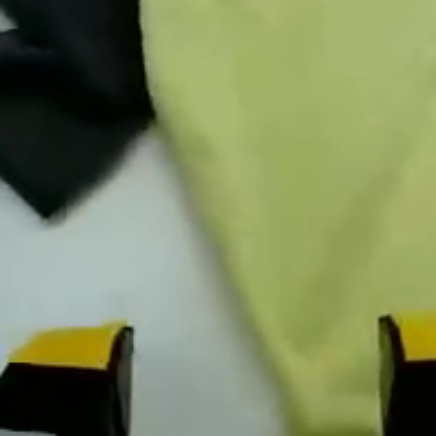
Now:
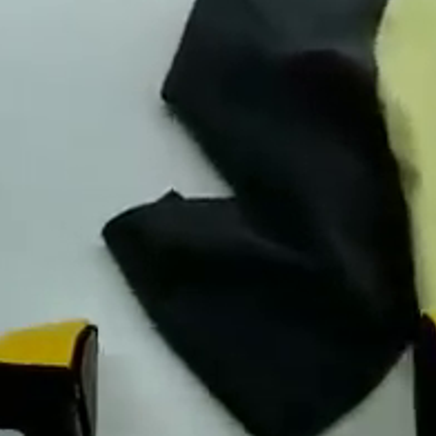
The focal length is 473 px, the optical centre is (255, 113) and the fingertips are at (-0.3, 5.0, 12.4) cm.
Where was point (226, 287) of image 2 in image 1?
[4, 92]
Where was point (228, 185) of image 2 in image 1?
[12, 21]
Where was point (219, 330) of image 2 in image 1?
[1, 125]
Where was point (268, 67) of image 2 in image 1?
out of view
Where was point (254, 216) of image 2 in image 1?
[24, 36]
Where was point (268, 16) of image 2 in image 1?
out of view
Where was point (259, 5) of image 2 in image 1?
out of view
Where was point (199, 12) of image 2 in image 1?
out of view
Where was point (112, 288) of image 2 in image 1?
out of view
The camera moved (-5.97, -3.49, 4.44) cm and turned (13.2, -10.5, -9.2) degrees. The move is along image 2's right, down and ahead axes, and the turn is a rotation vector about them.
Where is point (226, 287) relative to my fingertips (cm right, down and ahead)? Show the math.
In image 1: (4, 92)
Lens distortion: too large to triangulate
Depth by eye ~ 14.0 cm
Right of the camera ~ -0.9 cm
Down from the camera ~ 5.4 cm
From the fingertips = (right, down, depth) - fingertips = (-0.9, 5.4, 14.0) - (-0.3, 5.0, 12.4) = (-0.6, 0.4, 1.6) cm
Between the fingers? no
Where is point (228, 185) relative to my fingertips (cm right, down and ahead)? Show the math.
In image 1: (12, 21)
Lens distortion: too large to triangulate
Depth by eye ~ 17.8 cm
Right of the camera = (x - centre x) * depth / focal length = (228 - 255) * 17.8 / 473 = -1.0 cm
Down from the camera = (y - centre y) * depth / focal length = (185 - 113) * 17.8 / 473 = 2.7 cm
From the fingertips = (right, down, depth) - fingertips = (-1.0, 2.7, 17.8) - (-0.3, 5.0, 12.4) = (-0.7, -2.3, 5.4) cm
Between the fingers? no
